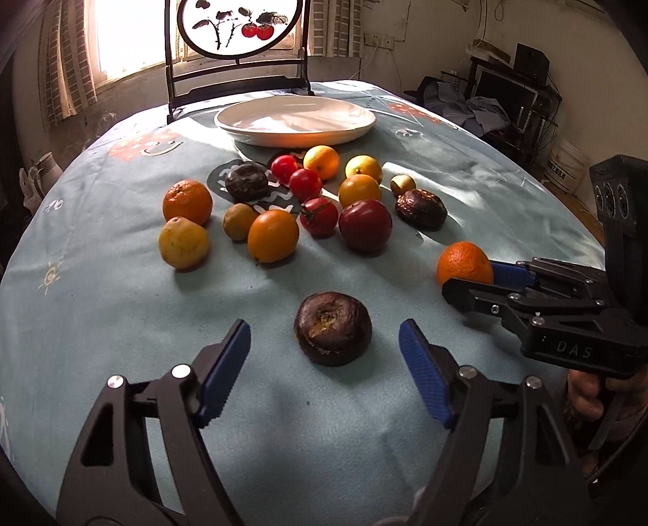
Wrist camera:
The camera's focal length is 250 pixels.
The range from the camera to the surface at (351, 182) is 0.20 m.
The direct distance between the dark wrinkled fruit at (332, 328) and the surface at (226, 286) works out to 0.08 m.
Of the dark wrinkled fruit at (332, 328) and the surface at (286, 58), the more distant from the viewpoint is the surface at (286, 58).
Looking through the camera, the surface at (145, 301) is about 0.14 m away.
The actual distance between the surface at (266, 357) and the surface at (286, 58) is close to 1.30 m.
